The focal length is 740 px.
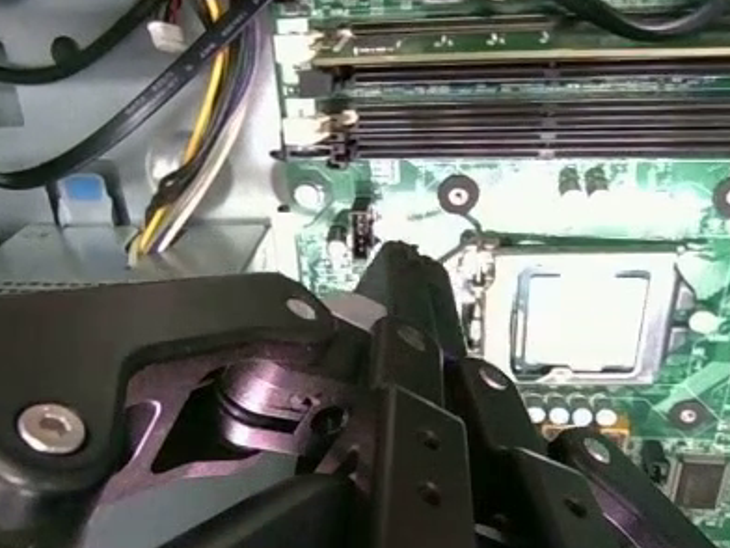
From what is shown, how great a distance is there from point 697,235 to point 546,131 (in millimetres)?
55

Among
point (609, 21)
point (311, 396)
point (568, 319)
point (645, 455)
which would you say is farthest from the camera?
point (645, 455)

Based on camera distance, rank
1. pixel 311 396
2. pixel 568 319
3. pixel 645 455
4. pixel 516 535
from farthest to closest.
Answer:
pixel 645 455
pixel 568 319
pixel 311 396
pixel 516 535

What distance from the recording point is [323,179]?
21.8 centimetres

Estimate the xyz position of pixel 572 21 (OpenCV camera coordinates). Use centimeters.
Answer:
(4.8, -5.8, 17.7)

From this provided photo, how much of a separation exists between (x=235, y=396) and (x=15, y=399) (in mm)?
42

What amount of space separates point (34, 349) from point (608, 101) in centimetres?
16.0

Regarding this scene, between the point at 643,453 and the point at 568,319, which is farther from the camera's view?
the point at 643,453

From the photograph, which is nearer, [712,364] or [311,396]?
[311,396]

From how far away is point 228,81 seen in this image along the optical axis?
0.199 meters

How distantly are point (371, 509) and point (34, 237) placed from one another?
0.654 ft

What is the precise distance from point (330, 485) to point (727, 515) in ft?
0.732

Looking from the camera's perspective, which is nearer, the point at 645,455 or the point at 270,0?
the point at 270,0

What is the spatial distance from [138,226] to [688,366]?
181 millimetres

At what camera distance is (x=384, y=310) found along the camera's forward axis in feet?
0.452

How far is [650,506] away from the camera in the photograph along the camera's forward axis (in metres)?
0.110

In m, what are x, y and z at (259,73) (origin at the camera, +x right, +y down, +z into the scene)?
(-0.030, -0.057, 0.215)

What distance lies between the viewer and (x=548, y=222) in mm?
215

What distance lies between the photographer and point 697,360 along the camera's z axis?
0.751ft

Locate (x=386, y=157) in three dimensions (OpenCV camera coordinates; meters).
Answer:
(0.006, -0.032, 0.209)

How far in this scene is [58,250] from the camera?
0.751 feet

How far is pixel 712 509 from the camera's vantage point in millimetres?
252

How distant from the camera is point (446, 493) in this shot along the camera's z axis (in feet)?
0.272
